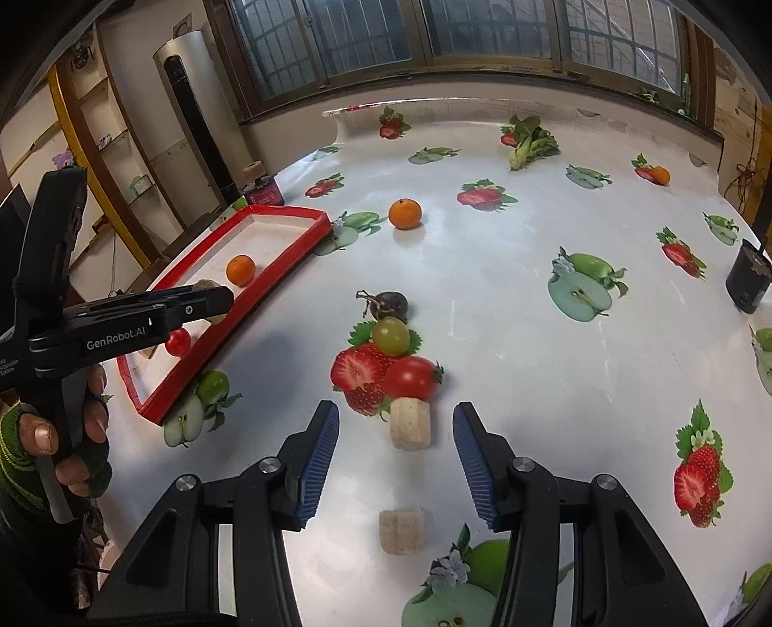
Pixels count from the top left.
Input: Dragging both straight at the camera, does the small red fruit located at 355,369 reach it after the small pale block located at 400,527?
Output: yes
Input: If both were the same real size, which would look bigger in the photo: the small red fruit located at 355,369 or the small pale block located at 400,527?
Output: the small pale block
